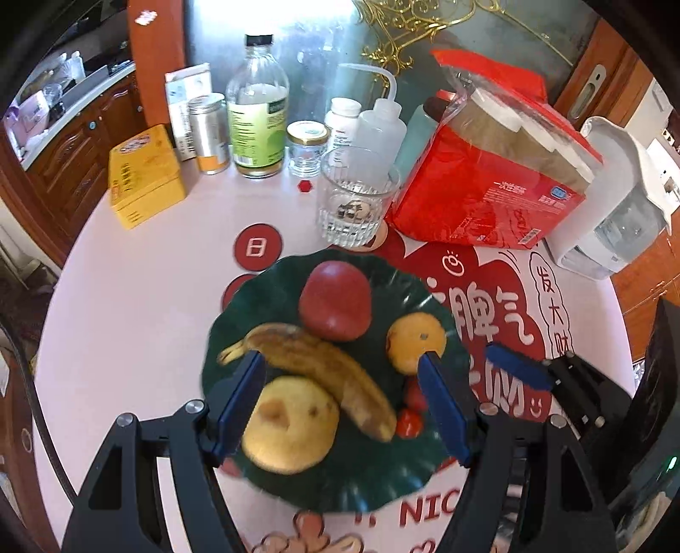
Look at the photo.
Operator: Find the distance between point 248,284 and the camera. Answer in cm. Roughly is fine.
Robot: 23 cm
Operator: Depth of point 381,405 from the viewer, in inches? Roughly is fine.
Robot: 7 in
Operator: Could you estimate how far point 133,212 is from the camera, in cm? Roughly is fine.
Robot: 25 cm
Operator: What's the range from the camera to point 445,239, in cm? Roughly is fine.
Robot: 31 cm
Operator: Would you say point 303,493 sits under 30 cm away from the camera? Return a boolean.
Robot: true
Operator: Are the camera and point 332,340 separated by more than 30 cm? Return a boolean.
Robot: false
